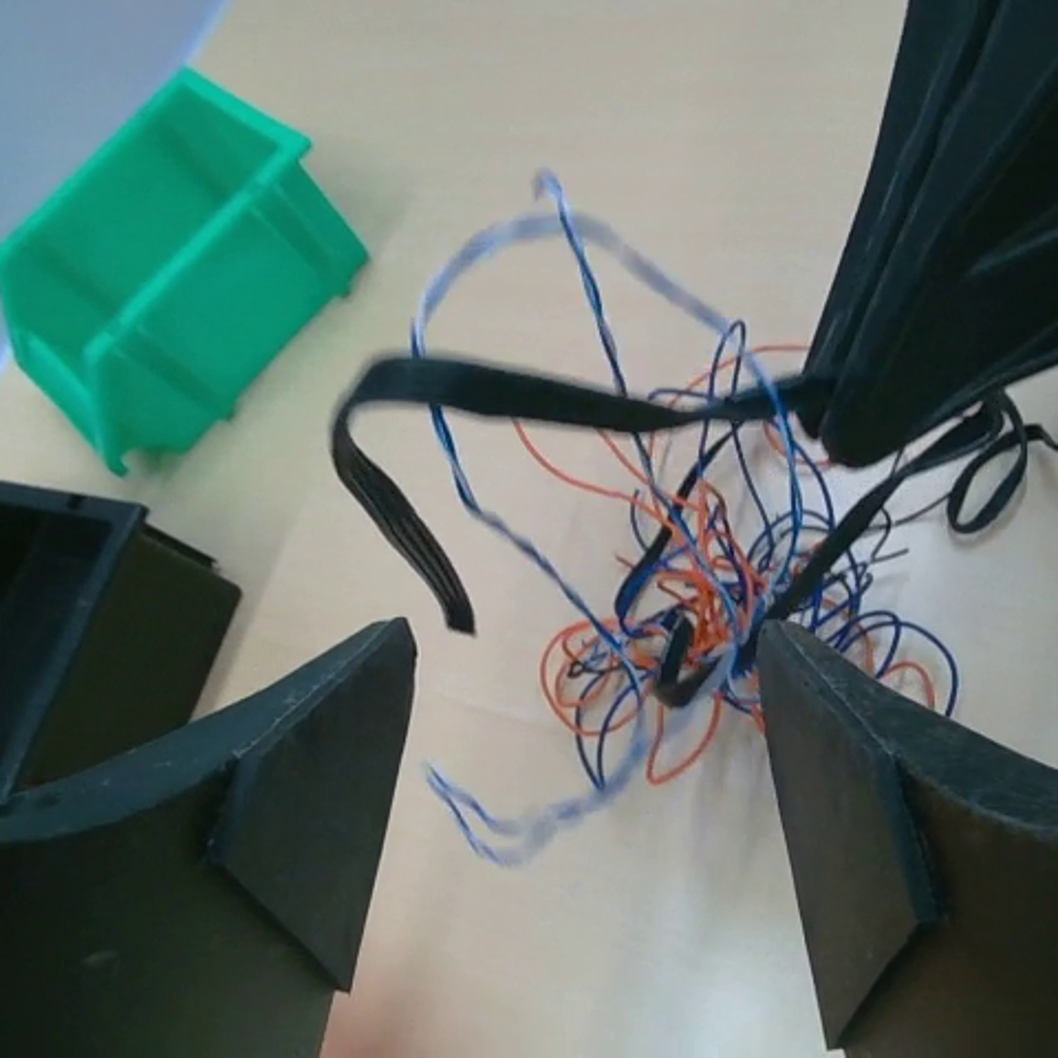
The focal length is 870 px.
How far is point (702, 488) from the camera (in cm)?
35.0
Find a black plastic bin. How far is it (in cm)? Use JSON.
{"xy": [29, 585], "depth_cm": 43.5}
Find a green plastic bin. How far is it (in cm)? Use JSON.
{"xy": [186, 252], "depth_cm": 38.5}
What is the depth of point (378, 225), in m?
0.472
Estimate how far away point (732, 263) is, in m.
0.393
